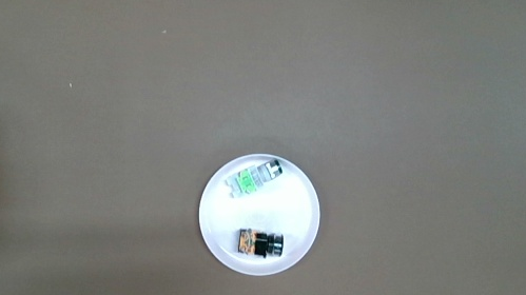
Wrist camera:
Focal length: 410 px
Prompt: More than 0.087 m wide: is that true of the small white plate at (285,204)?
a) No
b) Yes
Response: b) Yes

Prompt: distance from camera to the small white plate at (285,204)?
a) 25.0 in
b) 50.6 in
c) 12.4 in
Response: a) 25.0 in

